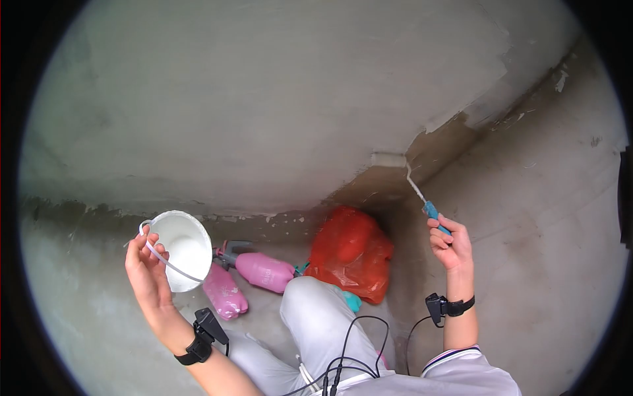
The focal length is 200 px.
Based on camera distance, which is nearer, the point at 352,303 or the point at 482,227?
the point at 482,227

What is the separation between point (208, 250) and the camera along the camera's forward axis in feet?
1.257

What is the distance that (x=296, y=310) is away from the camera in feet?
1.645

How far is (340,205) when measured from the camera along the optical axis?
2.811 feet

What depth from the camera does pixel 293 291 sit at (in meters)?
0.539

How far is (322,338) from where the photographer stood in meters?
0.428

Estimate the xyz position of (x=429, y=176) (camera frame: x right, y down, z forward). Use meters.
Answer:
(0.366, -0.077, 0.657)

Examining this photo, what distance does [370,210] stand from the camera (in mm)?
1006

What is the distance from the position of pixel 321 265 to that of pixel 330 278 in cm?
7.0

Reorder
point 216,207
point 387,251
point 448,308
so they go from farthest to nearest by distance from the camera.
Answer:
point 387,251 > point 216,207 > point 448,308

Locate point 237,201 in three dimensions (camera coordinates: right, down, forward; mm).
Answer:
(-336, 11, 710)

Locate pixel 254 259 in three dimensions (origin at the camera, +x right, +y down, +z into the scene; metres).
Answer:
(-0.262, 0.221, 0.674)

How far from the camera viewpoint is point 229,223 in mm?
807

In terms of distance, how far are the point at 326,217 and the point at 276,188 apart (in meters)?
0.336

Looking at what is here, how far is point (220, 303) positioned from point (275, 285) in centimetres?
21.5

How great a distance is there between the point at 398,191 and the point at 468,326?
0.596 meters

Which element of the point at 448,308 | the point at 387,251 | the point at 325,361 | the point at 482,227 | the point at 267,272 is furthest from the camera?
the point at 387,251

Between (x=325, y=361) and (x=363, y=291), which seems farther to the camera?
(x=363, y=291)

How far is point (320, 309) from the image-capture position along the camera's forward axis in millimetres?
484

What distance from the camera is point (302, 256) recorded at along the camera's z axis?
34.02 inches

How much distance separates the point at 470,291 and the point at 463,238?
12.3cm

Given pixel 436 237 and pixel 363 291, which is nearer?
pixel 436 237

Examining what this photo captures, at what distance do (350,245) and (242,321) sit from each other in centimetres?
55.6
